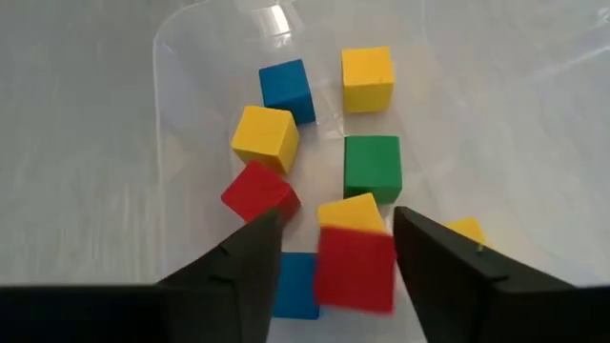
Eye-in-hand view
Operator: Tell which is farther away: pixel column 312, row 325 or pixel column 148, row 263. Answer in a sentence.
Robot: In this photo, of pixel column 312, row 325 and pixel column 148, row 263, the more distant one is pixel column 148, row 263.
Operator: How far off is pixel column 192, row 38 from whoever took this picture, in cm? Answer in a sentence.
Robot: Relative to the camera, pixel column 192, row 38 sits at a depth of 18.8cm.
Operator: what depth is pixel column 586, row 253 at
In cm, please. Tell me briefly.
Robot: Pixel column 586, row 253 lies at roughly 16.6cm from the camera.
